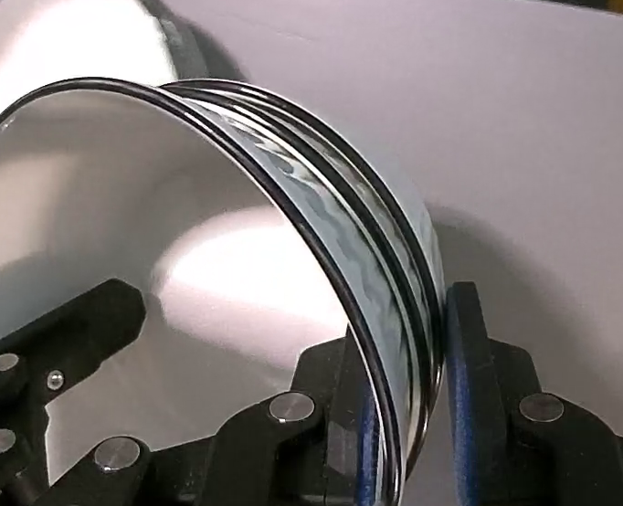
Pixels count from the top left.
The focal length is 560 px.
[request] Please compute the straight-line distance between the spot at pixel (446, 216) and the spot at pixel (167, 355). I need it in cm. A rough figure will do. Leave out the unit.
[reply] 13
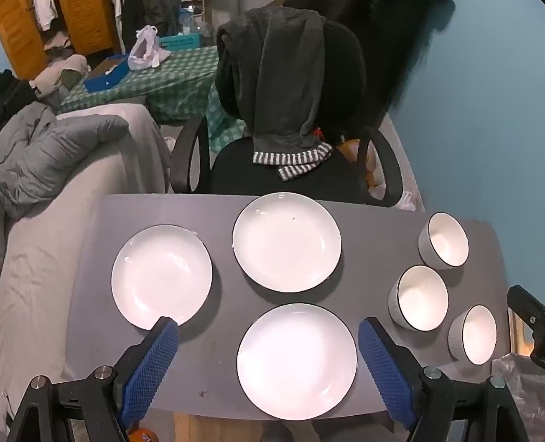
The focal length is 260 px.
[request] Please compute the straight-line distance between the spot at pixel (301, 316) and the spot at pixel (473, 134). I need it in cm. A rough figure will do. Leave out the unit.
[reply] 72
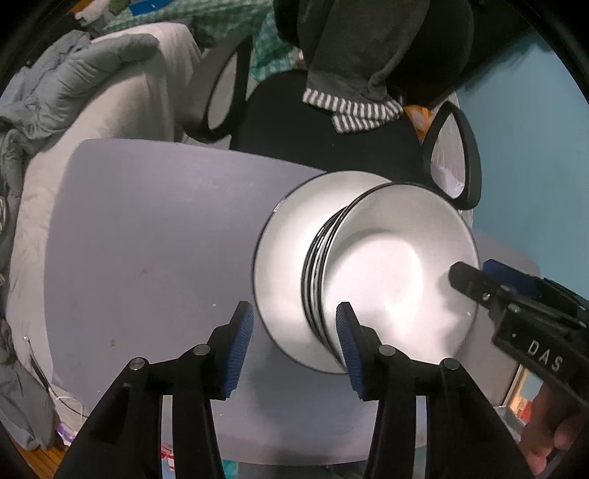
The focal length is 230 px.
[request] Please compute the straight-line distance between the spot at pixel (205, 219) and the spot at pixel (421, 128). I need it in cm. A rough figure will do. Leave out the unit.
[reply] 83
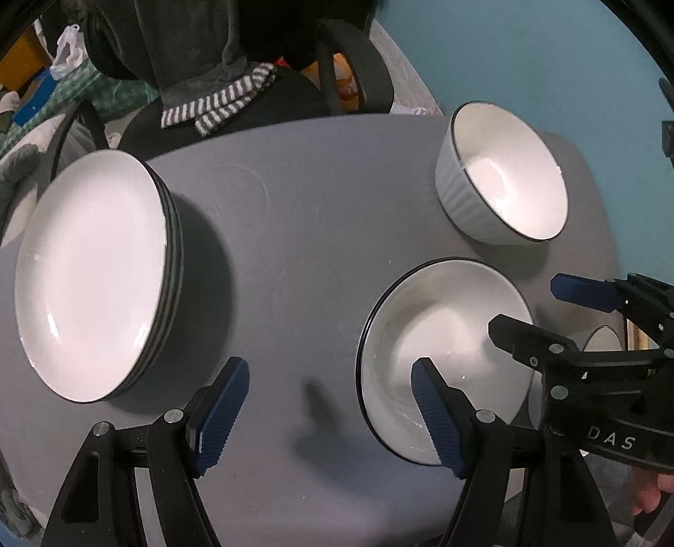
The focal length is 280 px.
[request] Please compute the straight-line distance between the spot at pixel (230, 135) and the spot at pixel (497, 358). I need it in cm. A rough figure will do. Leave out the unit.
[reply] 25
